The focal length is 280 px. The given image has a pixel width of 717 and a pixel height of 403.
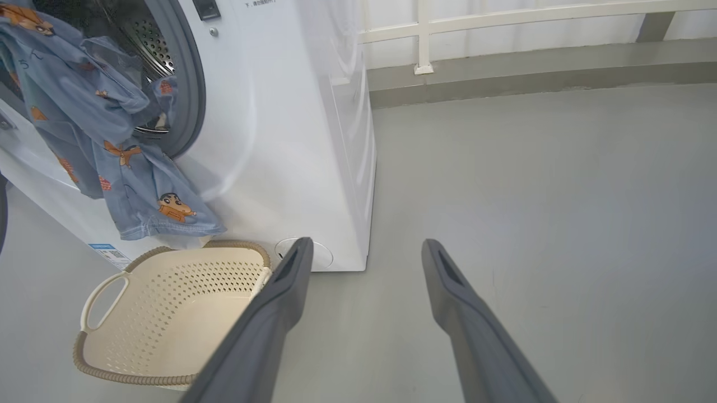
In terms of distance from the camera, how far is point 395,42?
105.1 centimetres

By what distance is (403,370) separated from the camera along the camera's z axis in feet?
1.355

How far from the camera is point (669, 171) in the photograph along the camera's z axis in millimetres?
604

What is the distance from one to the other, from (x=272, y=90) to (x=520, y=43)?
1.178m

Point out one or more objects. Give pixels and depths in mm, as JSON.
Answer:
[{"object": "low grey kerb", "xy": [532, 73], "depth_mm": 950}, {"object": "white railing", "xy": [504, 22], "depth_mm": 956}]

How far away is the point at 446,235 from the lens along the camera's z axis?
1.901ft

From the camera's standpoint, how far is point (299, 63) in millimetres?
270

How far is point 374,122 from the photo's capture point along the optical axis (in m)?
0.975

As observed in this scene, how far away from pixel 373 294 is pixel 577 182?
537mm

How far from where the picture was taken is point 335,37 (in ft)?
1.144

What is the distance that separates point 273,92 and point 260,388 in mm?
292

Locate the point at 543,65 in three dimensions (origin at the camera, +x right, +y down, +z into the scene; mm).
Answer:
(674, -490, 984)

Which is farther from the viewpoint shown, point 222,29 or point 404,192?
point 404,192

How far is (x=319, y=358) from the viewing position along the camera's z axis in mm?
446

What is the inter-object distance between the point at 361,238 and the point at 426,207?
0.225 meters

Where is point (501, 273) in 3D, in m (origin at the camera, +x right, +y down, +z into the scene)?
(0.262, 0.134, 0.501)

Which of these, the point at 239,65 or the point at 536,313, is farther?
the point at 536,313

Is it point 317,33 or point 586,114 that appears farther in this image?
point 586,114
